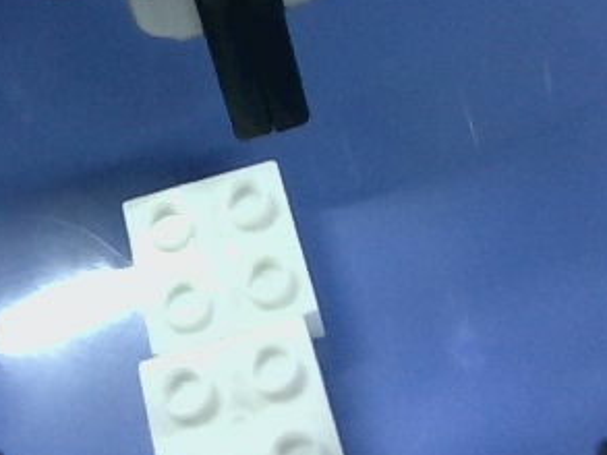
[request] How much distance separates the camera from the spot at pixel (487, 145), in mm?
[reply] It's 207 millimetres away.
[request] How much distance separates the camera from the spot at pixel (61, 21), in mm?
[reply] It's 229 millimetres away.
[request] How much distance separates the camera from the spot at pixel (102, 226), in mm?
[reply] It's 209 millimetres away.
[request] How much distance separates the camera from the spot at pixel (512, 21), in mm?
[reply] It's 216 millimetres away.
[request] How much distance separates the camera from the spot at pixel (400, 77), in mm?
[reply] It's 214 millimetres away.
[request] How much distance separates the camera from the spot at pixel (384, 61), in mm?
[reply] It's 216 millimetres away.
